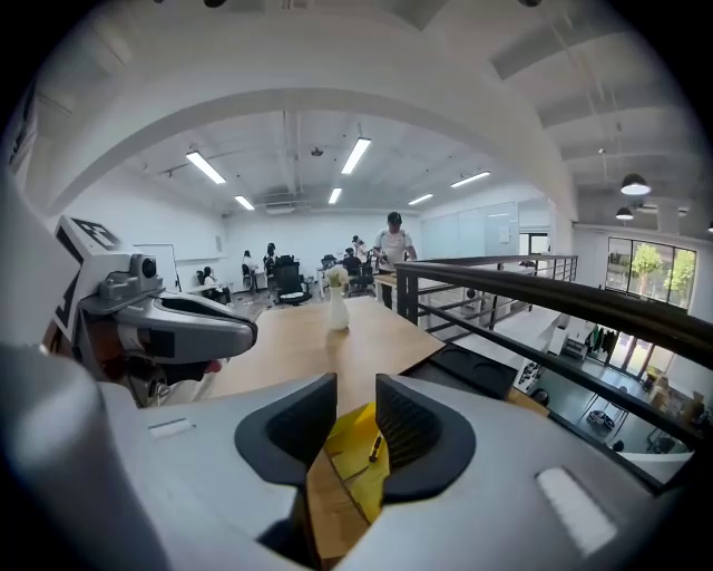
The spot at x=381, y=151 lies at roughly 3.38 m from the camera.
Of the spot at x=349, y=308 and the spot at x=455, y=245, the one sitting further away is the spot at x=455, y=245.
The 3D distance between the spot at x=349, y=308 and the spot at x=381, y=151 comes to 4.18 m.
